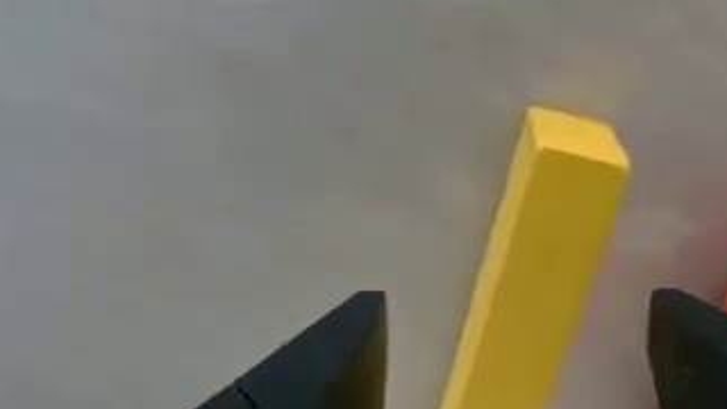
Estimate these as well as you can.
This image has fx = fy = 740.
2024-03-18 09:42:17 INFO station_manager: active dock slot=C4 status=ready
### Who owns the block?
I can't tell who owns it from the photo.

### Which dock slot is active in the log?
C4

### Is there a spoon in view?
No, there isn't.

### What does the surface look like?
It is a plain, smooth greyish surface.

